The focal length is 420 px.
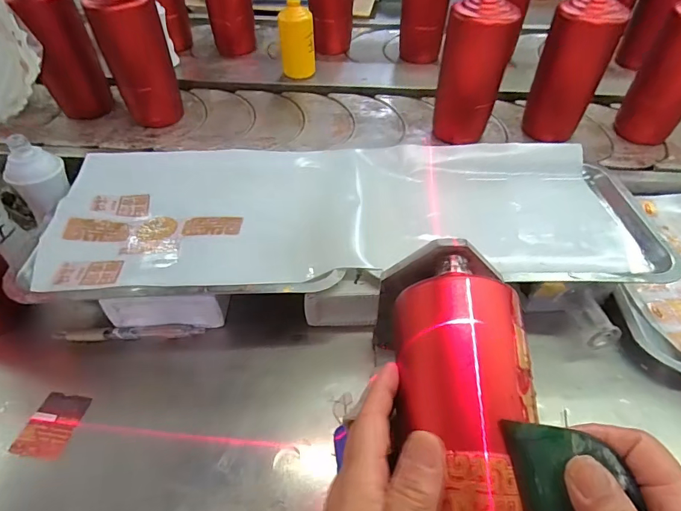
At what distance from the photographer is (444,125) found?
589mm

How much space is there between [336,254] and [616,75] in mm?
655

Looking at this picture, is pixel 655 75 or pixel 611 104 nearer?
pixel 655 75

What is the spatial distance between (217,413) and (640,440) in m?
0.301

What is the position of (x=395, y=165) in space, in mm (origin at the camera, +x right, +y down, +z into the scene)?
(67, -109, 507)

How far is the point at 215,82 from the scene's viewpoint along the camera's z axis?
714 mm

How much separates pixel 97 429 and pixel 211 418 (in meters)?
0.090

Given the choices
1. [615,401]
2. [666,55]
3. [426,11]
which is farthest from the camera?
[426,11]

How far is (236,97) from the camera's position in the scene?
2.238 ft

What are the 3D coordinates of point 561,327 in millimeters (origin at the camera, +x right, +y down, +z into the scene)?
(222, 72, 414)

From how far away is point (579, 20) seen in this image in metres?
0.493

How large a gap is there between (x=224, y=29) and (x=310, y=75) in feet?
0.659

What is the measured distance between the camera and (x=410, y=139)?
0.610m

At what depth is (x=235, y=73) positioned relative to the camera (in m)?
0.736

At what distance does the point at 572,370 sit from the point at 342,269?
234mm

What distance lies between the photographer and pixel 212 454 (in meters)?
0.331

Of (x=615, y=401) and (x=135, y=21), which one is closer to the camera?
(x=615, y=401)

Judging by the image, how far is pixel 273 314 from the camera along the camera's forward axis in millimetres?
431

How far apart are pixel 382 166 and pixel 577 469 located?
376 millimetres

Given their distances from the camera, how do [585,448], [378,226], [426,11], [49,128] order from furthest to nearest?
1. [426,11]
2. [49,128]
3. [378,226]
4. [585,448]

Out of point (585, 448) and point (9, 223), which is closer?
point (585, 448)

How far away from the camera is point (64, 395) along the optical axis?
36.5 centimetres

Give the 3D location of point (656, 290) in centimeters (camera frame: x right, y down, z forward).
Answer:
(33.0, 3.7, 43.0)
